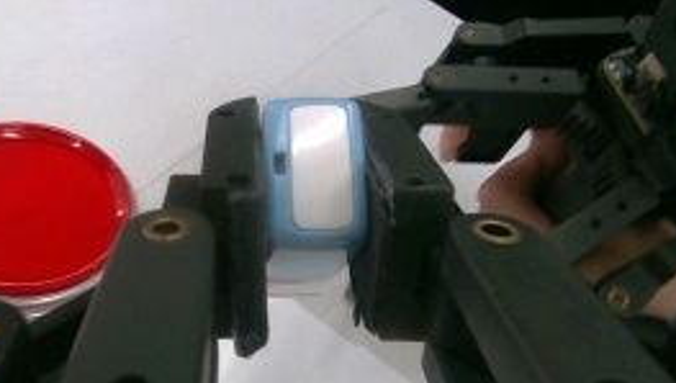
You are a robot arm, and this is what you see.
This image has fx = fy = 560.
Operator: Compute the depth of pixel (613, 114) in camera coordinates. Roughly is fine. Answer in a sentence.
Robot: In this image, the depth of pixel (613, 114) is roughly 18 cm.
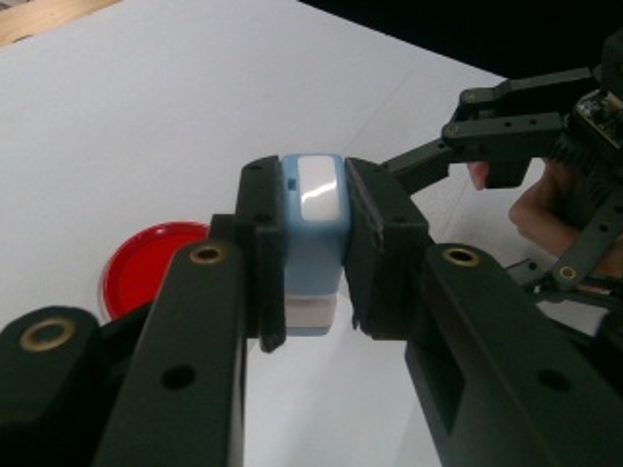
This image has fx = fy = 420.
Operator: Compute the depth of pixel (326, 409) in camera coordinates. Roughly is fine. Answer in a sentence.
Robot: In this image, the depth of pixel (326, 409) is roughly 20 cm.
